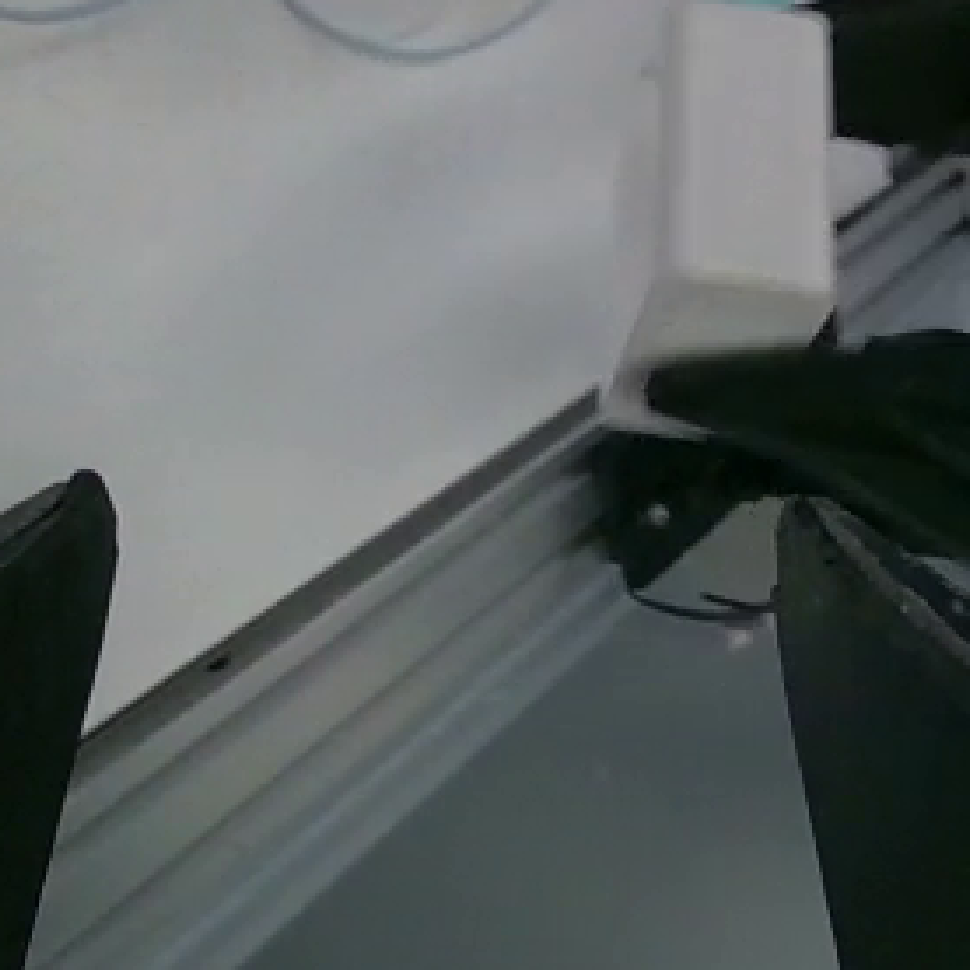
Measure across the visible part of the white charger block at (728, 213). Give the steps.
Actual size: about 5.9 cm
Endpoints: (719, 352), (743, 6)
Apparent size = sqrt((743 - 719)^2 + (352 - 6)^2) = 347 px
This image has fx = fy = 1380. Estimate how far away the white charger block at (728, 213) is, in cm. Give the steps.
Distance = focal length * actual size / apparent size = 1380 * 5.9 / 347 = 23.5 cm
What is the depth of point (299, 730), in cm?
45.9
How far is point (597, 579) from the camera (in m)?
0.576
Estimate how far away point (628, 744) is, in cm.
59.9
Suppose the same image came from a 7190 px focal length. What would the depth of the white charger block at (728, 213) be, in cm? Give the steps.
Distance = focal length * actual size / apparent size = 7190 * 5.9 / 347 = 122.3 cm
